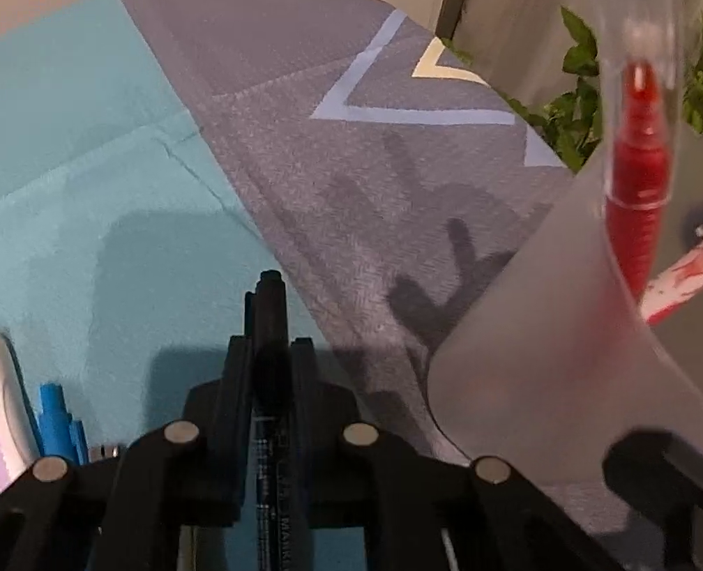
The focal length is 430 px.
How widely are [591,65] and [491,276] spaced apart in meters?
0.331

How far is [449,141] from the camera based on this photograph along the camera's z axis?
0.615 feet

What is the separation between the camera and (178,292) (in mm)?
138

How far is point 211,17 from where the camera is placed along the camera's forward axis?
8.37 inches

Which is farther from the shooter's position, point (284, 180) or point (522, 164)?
point (522, 164)

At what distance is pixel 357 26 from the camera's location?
0.721 ft

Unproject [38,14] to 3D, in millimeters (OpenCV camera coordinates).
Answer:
(-346, -307, 314)

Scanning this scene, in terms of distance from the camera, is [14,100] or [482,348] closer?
[482,348]

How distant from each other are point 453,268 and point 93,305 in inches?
5.22

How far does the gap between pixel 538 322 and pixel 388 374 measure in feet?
0.216

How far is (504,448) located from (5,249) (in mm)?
192

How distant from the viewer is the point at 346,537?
0.375ft

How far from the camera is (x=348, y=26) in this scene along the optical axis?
219 mm

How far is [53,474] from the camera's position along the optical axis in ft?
0.192

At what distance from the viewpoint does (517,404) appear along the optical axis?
94mm

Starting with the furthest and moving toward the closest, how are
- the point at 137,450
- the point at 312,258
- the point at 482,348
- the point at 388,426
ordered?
the point at 312,258, the point at 388,426, the point at 482,348, the point at 137,450

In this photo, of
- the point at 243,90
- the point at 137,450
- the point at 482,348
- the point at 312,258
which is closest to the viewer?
the point at 137,450

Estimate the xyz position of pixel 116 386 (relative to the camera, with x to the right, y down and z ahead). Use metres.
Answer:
(-0.075, 0.035, 0.121)

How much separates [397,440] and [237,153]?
134mm

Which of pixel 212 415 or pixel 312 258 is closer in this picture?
pixel 212 415

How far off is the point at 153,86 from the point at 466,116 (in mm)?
158

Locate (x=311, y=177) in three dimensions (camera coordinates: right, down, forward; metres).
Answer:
(-0.016, -0.043, 0.167)

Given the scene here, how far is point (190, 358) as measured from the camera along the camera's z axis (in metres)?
0.130
